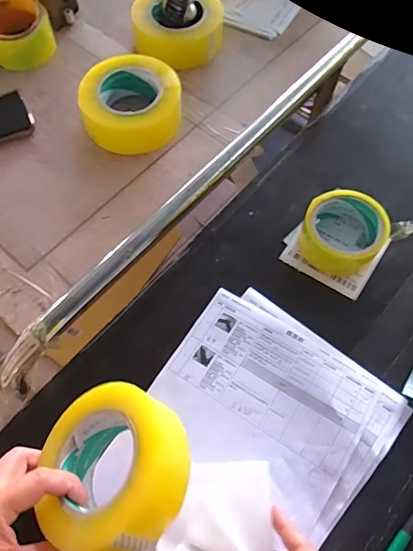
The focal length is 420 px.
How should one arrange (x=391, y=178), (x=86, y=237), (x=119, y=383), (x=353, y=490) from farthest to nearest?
(x=391, y=178)
(x=86, y=237)
(x=353, y=490)
(x=119, y=383)

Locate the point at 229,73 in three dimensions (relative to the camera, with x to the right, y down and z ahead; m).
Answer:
(0.033, -0.287, 0.623)

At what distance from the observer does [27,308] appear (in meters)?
0.46

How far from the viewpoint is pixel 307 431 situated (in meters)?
0.43

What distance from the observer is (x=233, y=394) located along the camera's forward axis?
455 millimetres

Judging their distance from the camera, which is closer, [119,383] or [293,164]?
[119,383]

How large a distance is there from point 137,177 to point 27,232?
15.1 centimetres

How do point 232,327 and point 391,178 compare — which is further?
point 391,178

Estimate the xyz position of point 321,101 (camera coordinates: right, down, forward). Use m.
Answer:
(0.174, -0.264, 0.670)

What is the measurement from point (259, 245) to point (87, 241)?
0.698 feet

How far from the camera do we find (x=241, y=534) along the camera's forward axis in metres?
0.36

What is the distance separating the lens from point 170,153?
56.0 centimetres

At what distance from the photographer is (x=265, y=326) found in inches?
19.14

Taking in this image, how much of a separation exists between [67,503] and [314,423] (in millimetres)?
251

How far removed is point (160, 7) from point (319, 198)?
0.37 m

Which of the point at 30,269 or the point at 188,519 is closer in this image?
the point at 188,519

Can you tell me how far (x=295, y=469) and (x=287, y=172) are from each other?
37.7 centimetres

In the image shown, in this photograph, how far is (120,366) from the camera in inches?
18.51

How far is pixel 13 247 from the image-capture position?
0.49 metres

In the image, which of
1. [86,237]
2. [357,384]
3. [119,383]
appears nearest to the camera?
[119,383]

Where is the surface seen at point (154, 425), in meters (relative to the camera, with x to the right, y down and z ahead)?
(-0.042, 0.120, 0.332)

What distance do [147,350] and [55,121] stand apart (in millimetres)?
340

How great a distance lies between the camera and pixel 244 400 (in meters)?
0.45
